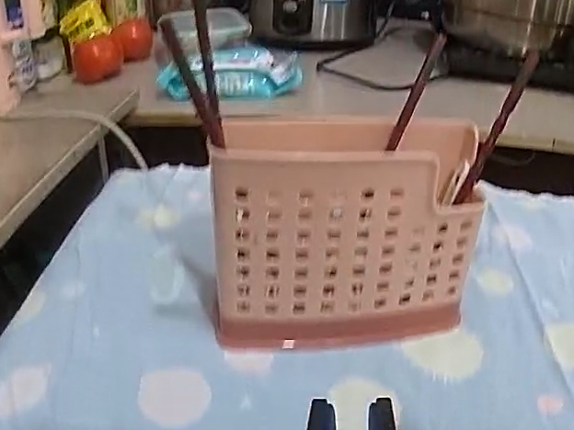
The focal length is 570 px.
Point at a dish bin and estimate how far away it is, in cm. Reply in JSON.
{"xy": [341, 245], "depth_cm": 36.2}
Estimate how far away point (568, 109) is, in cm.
83.0
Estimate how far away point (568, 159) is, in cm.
85.1
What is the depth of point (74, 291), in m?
0.421
